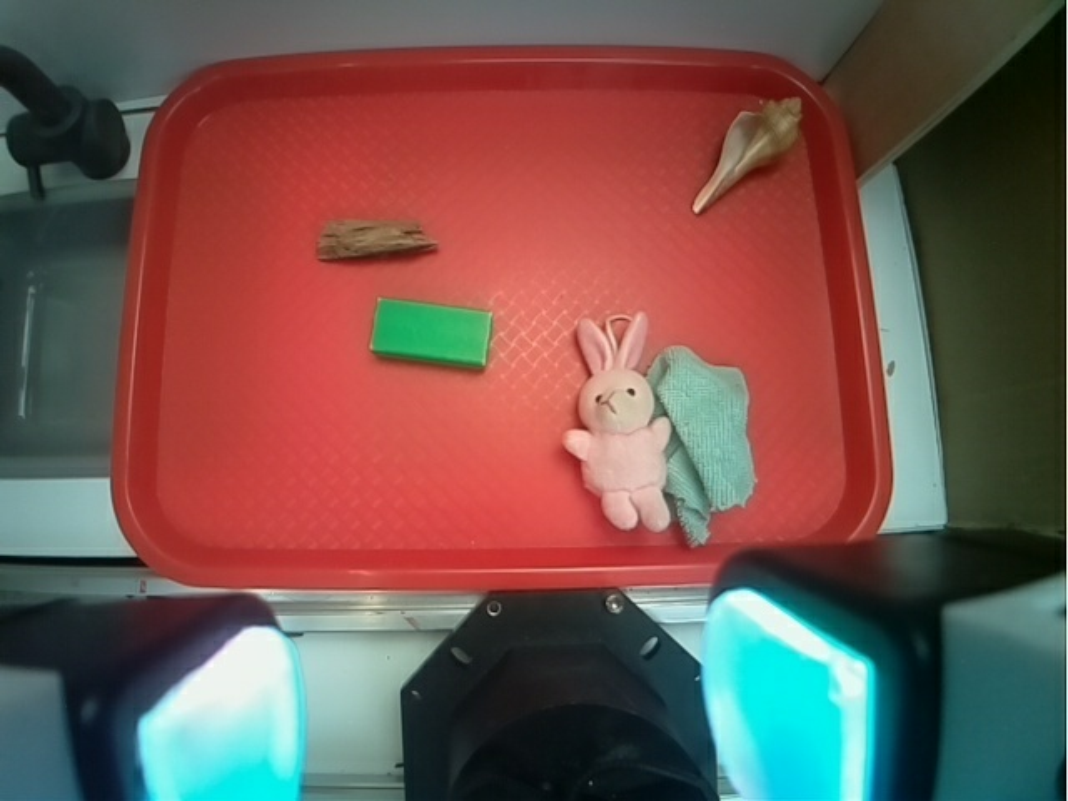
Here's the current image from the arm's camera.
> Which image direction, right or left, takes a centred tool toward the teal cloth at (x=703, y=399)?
Right.
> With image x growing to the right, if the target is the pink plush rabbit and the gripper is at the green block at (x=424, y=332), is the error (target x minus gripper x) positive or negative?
Positive.
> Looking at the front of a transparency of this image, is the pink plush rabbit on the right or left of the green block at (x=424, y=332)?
Right.
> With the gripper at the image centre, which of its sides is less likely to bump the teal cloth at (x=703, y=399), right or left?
Left.
